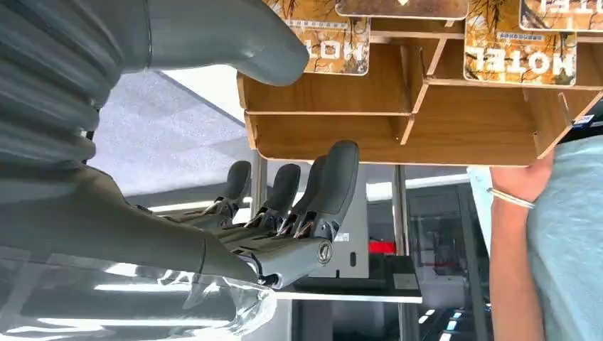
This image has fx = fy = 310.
measured depth of point 495,145 (centimeters) ... 21
sensor-to-point 129,138 distance (centimeters) ... 239
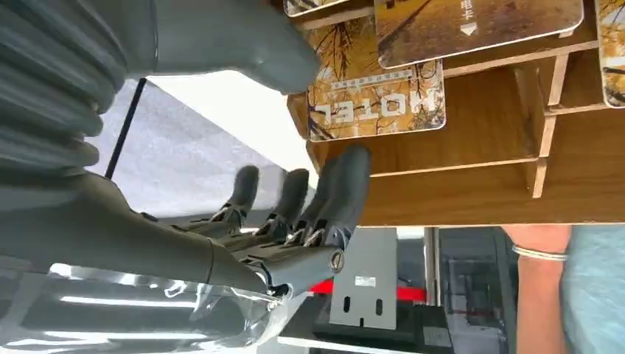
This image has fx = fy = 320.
measured depth of point 208,141 (centimeters) ... 208
sensor-to-point 355,333 distance (centimeters) ... 97
